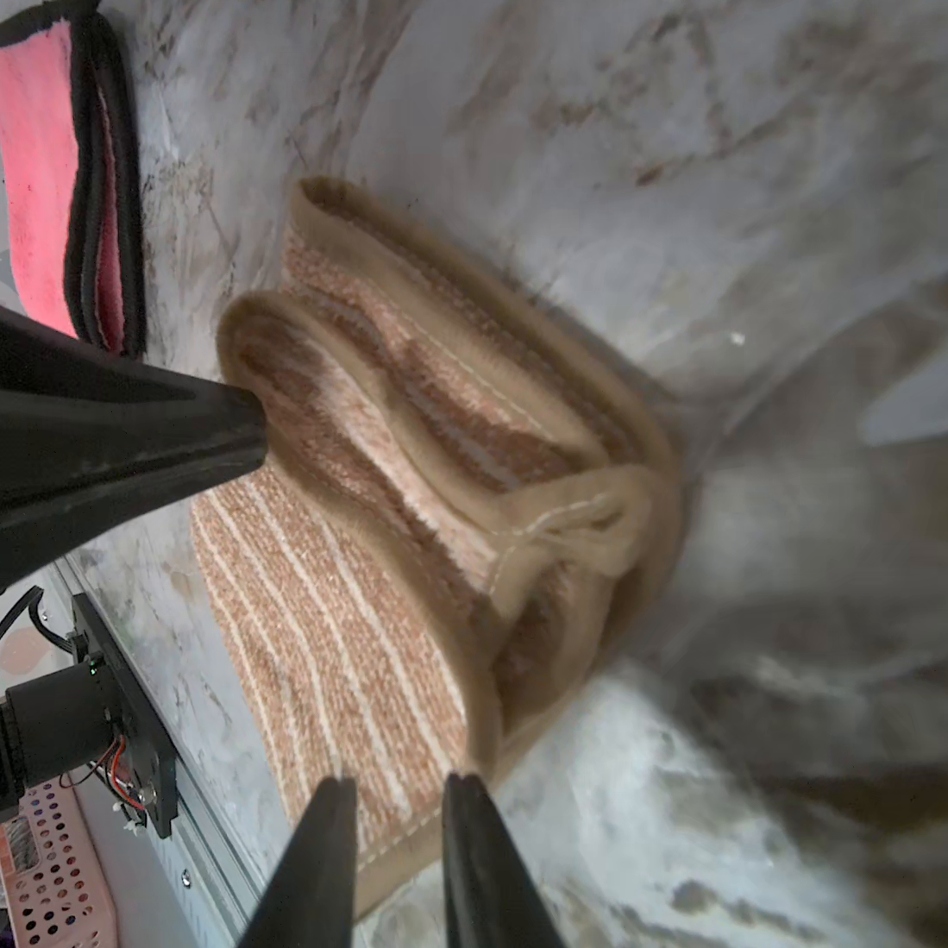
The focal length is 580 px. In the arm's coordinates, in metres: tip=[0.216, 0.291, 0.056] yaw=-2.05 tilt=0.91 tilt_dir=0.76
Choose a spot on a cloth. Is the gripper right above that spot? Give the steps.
Cloth: pixel (450, 533)
Going straight down, the gripper lands at: (502, 745)
Error right in the picture: about -0.019 m
Error up in the picture: about 0.034 m
Picture right, in the arm's axes = (cos(yaw), sin(yaw)) = (cos(-2.05), sin(-2.05)) = (-0.461, -0.887)
Picture up, in the arm's axes = (-sin(yaw), cos(yaw)) = (0.887, -0.461)
Move = error right * picture right + error up * picture up = -0.019 * (-0.461, -0.887) + 0.034 * (0.887, -0.461) = (0.039, 0.001) m
Target = tip + move = (0.216, 0.291) + (0.039, 0.001) = (0.255, 0.292) m
Distance to move = sqrt(0.039^2 + 0.001^2) = 0.039 m
Lined up (within 0.02 m)? 0.039 >= 0.02, so no
